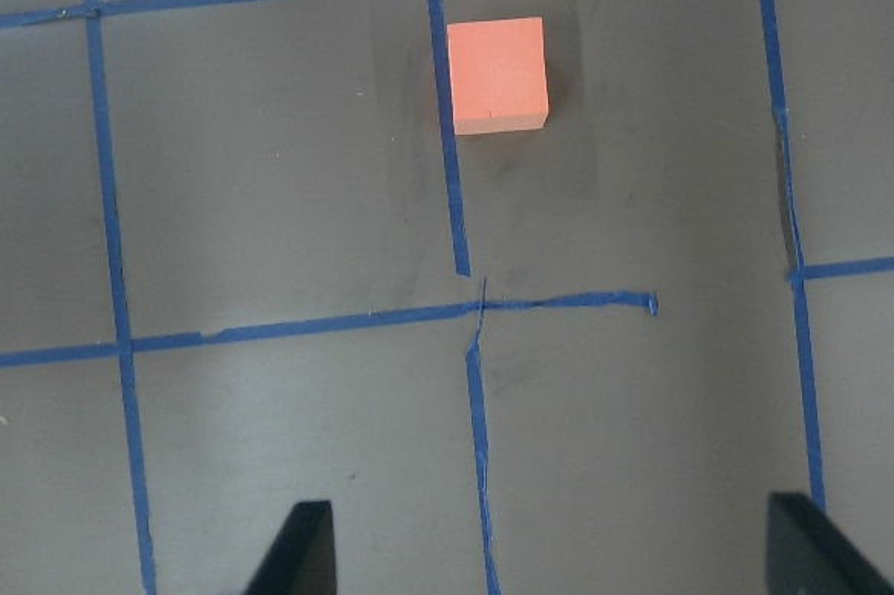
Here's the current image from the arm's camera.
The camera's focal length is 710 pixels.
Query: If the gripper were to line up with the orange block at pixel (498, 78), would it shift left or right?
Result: The answer is left.
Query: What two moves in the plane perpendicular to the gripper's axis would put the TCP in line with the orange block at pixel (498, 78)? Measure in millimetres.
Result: You'd move 11 millimetres to the left and 140 millimetres up.
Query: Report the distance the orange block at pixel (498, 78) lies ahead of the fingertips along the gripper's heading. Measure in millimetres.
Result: About 304 millimetres along the axis.
